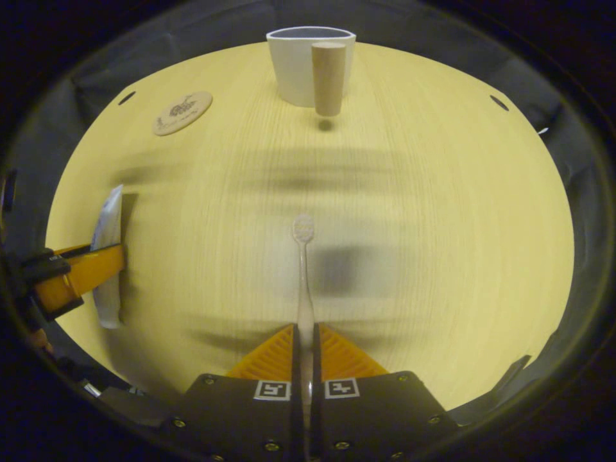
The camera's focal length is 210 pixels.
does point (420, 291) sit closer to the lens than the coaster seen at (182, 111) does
Yep.
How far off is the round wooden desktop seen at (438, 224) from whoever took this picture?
15.2 cm.
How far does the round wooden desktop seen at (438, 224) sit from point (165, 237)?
24.5 cm.
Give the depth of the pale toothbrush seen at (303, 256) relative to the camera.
15.1 cm.
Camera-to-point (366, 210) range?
15.7 cm.
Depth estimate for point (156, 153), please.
17.9 cm.
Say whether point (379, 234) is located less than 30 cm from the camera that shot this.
Yep.
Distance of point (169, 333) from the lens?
13.9 cm.
